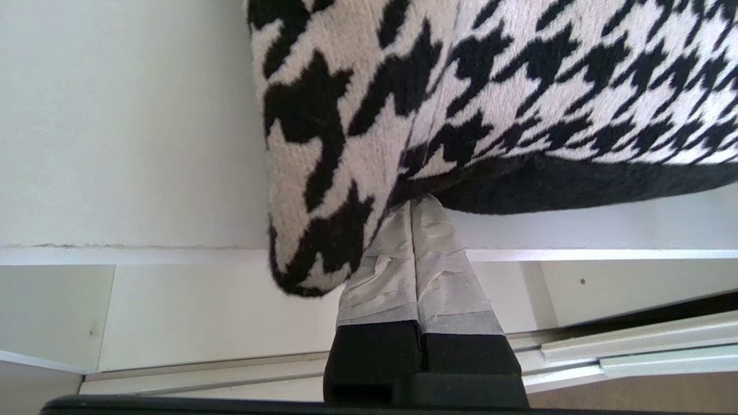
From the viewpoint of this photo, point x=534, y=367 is seventy-one centimetres away.
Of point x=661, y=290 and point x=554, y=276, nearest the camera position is point x=661, y=290.
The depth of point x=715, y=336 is forty-six centimetres.
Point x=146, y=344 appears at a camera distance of forty-nine centimetres.
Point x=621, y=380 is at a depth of eighty-three centimetres.
